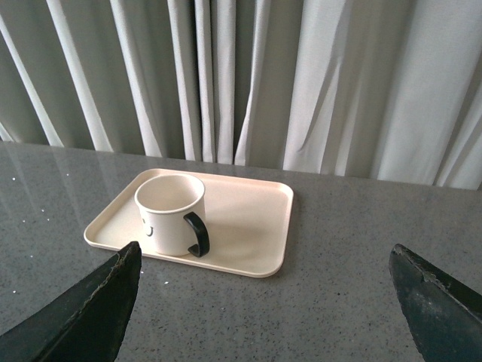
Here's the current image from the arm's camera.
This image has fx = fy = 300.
The camera sees the plate located at (248,226) at a depth of 20 in.
From the image, the width of the mug located at (170,213) is estimated at 3 in.
The maximum extent of the mug located at (170,213) is roughly 5 in.
